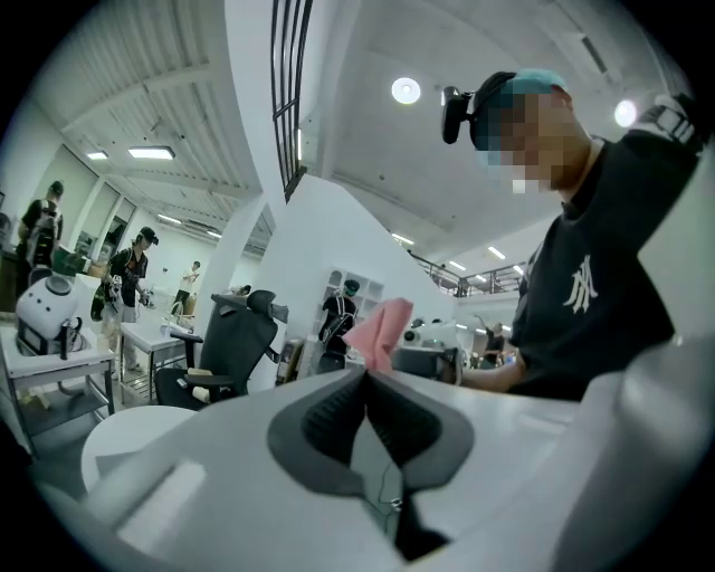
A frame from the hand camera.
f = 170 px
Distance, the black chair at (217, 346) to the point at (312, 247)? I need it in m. 2.170 m
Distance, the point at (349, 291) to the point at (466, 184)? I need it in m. 4.878 m
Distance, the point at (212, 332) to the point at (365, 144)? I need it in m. 5.475 m
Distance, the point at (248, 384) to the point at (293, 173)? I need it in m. 3.674 m
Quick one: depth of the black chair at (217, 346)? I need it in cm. 106.3 cm
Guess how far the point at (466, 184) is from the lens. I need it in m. 4.138 m
